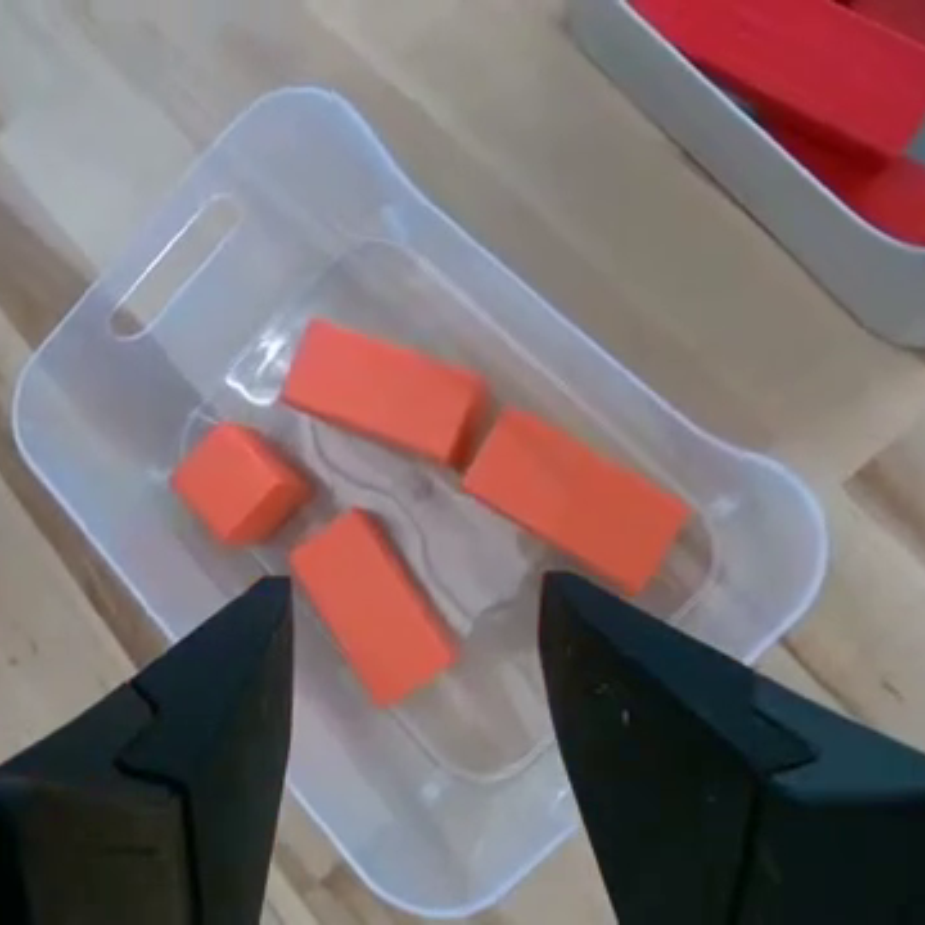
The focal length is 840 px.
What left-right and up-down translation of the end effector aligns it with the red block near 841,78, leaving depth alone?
right by 5.1 inches, then up by 3.0 inches
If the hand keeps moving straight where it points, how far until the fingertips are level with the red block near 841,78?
6.4 inches
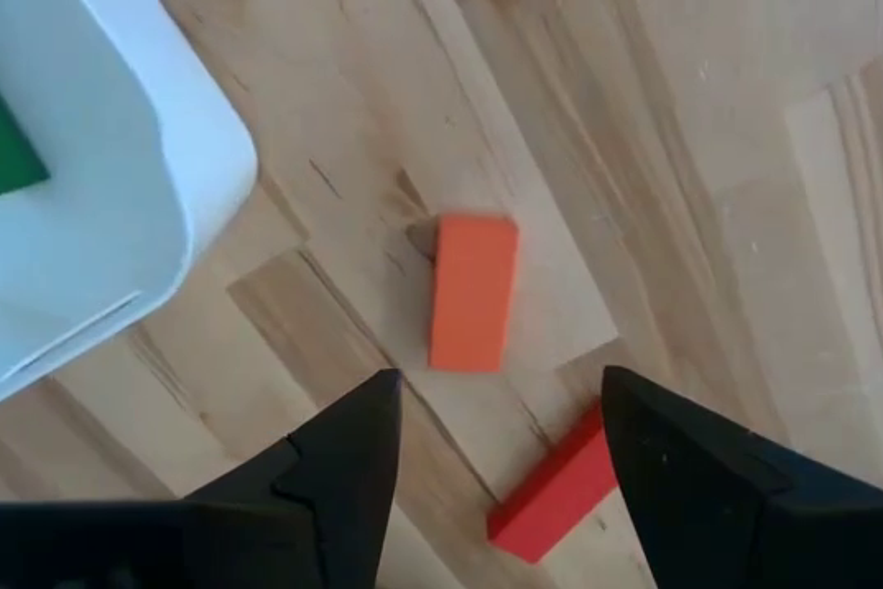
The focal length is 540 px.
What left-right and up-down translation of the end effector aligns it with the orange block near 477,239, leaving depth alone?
left by 0.1 inches, then up by 0.3 inches
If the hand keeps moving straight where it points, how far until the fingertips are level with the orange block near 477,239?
3.7 inches
